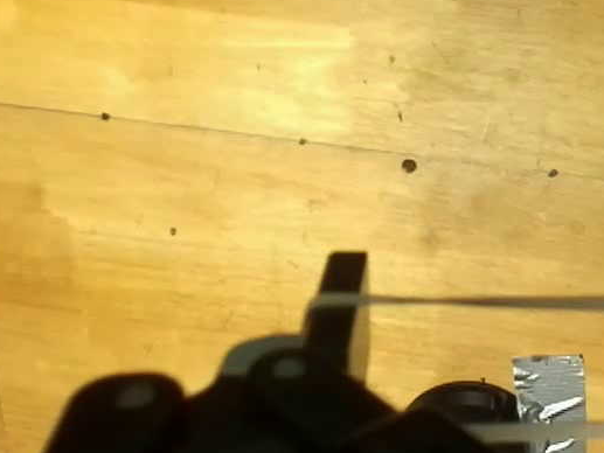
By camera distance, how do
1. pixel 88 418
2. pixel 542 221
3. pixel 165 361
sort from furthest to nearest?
pixel 165 361 → pixel 542 221 → pixel 88 418

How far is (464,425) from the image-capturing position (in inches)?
22.38

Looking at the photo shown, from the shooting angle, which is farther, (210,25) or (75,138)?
(75,138)

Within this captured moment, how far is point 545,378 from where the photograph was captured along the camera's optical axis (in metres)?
0.587

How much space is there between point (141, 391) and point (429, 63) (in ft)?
1.369

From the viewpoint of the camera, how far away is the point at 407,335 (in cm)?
60.1

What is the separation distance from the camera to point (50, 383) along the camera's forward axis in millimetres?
692

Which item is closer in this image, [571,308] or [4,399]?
[571,308]

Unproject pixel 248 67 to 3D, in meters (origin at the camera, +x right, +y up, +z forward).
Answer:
(-0.032, 0.098, 0.533)

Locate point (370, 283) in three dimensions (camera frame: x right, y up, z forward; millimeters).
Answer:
(48, -38, 587)

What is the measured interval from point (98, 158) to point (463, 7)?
0.261m

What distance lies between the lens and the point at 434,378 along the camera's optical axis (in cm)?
61.2

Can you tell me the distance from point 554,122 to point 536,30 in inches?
2.29

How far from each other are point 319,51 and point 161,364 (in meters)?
0.274

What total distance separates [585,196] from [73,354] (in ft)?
1.286

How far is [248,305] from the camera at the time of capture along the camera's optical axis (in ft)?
2.030

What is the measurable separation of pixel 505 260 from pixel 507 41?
0.489 ft

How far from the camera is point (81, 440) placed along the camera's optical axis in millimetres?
106

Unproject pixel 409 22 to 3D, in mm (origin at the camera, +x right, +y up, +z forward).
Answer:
(63, 120, 494)

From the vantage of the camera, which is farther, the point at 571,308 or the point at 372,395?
the point at 571,308

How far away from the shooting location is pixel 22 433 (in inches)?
28.45

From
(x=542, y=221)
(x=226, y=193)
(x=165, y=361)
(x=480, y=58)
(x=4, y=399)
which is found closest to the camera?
(x=480, y=58)

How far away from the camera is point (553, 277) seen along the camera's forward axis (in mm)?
550
